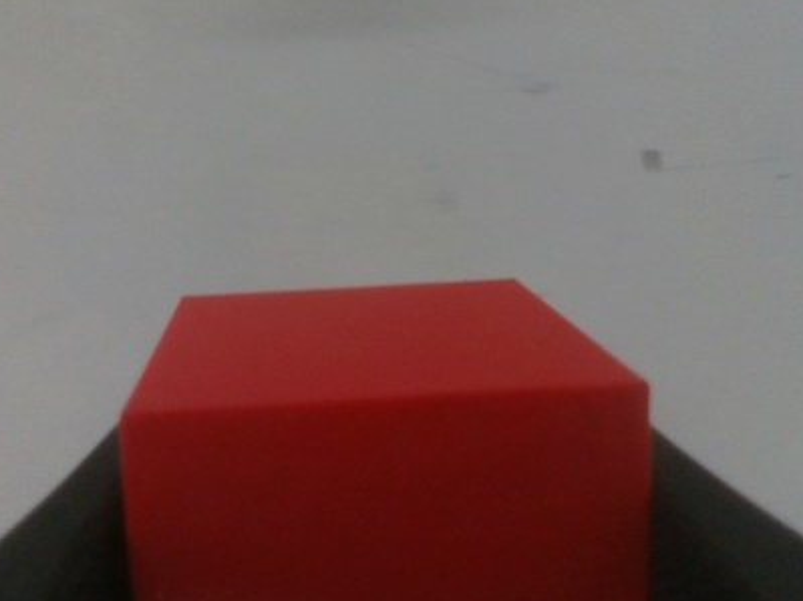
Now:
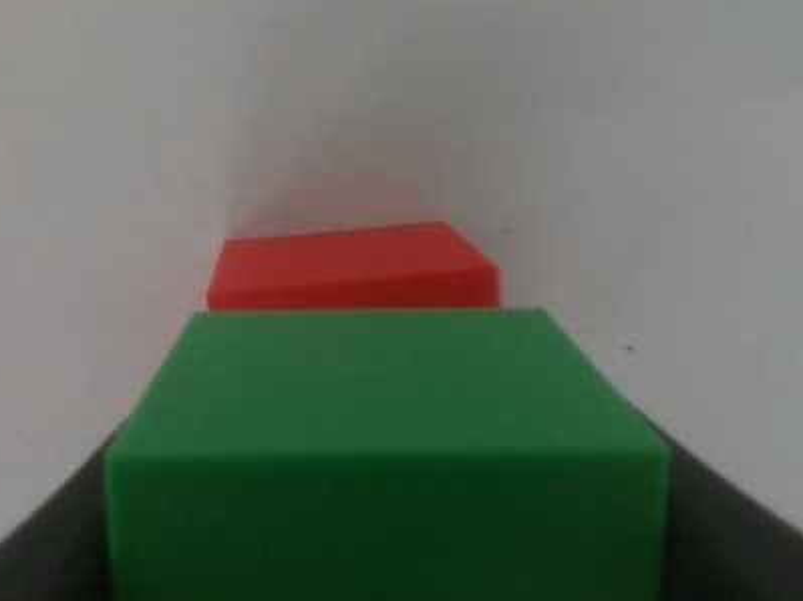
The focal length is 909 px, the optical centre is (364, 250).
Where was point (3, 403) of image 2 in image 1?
[214, 239]
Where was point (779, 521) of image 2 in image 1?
on the gripper
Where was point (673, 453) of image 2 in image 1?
on the gripper
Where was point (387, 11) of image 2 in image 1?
out of view
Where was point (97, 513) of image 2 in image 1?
on the gripper
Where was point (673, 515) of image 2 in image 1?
on the gripper
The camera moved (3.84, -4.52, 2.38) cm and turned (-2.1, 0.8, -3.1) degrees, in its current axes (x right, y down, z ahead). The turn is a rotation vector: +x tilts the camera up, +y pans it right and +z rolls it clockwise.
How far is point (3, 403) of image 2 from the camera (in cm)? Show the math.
Same point in image 1: (214, 239)
Lens distortion: small
Corrected for the turn = (214, 239) rotated by (2.1, -0.8, 3.1) degrees = (202, 197)
Disparity in y = 197 - 403 = -206 px
Pixels from centre = 197 - 250 = -53 px
Depth = (focal length * move down - pixels from centre * move ahead) / disparity = (909 * (-4.52) - (-53) * 2.38) / (-206) = (-4108.68 - (-126.14)) / (-206) = -3982.54 / (-206) = 19.3 cm
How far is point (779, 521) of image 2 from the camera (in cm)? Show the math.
Same point in image 1: it moves with the camera, so can't triangulate
Depth by eye ≈ 8.5 cm
